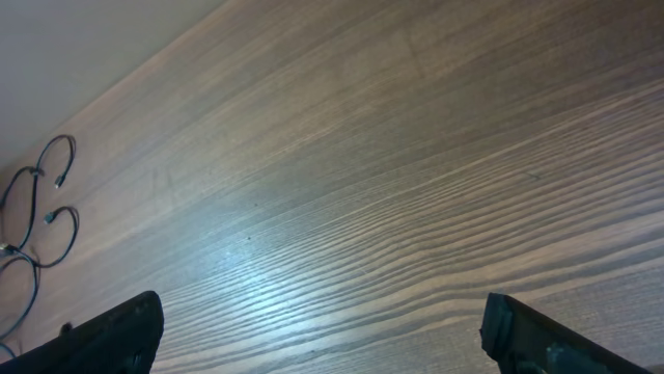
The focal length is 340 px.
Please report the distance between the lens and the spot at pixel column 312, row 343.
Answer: The depth is 39.2 cm.
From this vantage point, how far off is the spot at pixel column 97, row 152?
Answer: Close to 70.7 cm.
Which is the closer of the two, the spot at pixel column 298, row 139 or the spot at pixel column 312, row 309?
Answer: the spot at pixel column 312, row 309
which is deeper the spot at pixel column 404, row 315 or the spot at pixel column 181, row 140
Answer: That would be the spot at pixel column 181, row 140.
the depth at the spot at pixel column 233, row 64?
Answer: The spot at pixel column 233, row 64 sits about 59.0 cm away.
